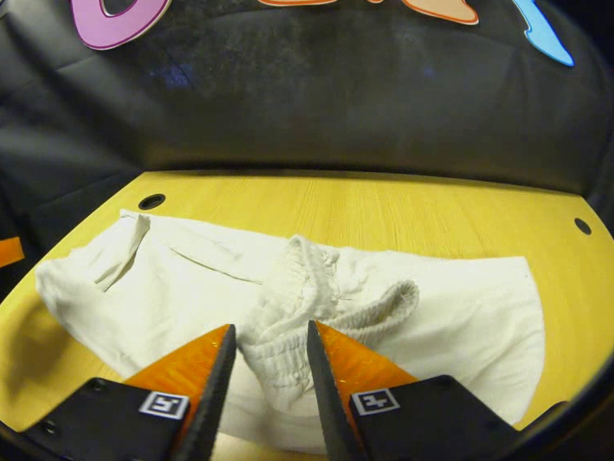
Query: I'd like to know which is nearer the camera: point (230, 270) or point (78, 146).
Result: Point (230, 270).
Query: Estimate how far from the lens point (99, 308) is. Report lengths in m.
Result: 0.225 m.
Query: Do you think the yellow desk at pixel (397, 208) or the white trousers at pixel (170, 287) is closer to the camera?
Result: The white trousers.
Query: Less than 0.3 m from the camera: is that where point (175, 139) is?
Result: Nope.
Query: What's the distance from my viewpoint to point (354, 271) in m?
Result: 0.260 m.
